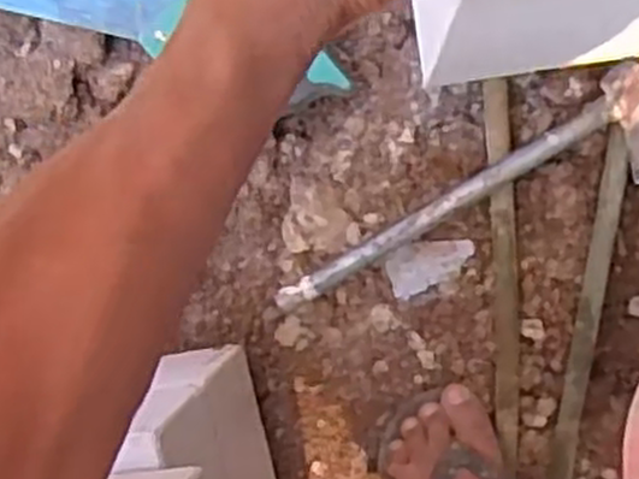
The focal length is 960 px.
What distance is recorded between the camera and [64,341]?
0.232m

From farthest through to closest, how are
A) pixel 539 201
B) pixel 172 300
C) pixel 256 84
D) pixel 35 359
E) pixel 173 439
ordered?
pixel 539 201, pixel 173 439, pixel 256 84, pixel 172 300, pixel 35 359

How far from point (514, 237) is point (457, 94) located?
0.121 metres

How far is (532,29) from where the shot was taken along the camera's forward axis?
55.7 centimetres

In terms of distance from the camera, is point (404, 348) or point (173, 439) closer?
point (173, 439)

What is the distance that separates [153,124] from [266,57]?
41 mm

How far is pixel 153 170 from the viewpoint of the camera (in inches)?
10.38

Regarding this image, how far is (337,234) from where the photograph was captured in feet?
2.605

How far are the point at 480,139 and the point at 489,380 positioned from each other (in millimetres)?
196

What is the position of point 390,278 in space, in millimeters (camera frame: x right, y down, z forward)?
(57, 32, 777)

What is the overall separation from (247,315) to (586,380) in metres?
0.285

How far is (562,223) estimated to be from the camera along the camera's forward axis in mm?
772

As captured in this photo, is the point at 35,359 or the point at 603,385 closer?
the point at 35,359

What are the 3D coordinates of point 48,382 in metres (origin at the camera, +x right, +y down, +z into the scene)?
(-0.063, 0.033, 0.226)

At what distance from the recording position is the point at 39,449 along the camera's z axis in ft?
0.728

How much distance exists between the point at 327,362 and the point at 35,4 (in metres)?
0.378

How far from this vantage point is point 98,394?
0.237m

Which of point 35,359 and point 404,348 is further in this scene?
point 404,348

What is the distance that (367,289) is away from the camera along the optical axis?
79.9 centimetres

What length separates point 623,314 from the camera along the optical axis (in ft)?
2.606

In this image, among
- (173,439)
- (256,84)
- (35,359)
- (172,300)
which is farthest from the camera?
(173,439)

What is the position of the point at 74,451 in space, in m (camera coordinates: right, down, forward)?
(-0.059, 0.051, 0.232)

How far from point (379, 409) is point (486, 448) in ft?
0.303
